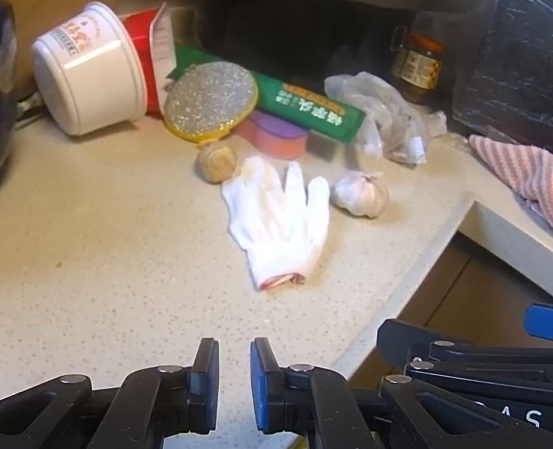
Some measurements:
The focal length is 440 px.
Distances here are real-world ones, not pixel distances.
The point at (420, 315) and the point at (504, 433) are 60.6 cm apart.
A straight line from the point at (12, 275) to the point at (280, 406) would be 27.4 cm long.
Of the point at (504, 433) and the point at (466, 382), the one nearer the lens is the point at (504, 433).
A straight line from the point at (365, 217) to the point at (466, 382) would be 33.0 cm long.
The point at (365, 217) appears at a camera distance of 43.6 cm.
